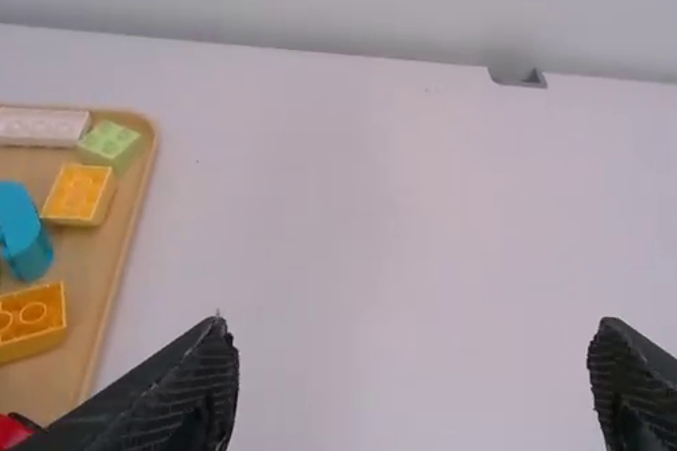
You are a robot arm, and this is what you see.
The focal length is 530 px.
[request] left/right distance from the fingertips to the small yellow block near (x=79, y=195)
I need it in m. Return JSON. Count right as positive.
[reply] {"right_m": -0.222}
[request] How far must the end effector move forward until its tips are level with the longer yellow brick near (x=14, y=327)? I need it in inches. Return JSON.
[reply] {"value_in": 5.9}
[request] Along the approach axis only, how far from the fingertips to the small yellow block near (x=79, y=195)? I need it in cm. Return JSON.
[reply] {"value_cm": 23.7}
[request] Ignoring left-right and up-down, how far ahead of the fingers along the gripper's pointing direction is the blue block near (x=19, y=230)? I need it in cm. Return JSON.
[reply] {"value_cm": 19.5}
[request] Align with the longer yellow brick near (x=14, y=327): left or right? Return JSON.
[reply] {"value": "left"}
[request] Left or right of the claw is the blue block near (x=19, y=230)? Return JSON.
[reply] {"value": "left"}
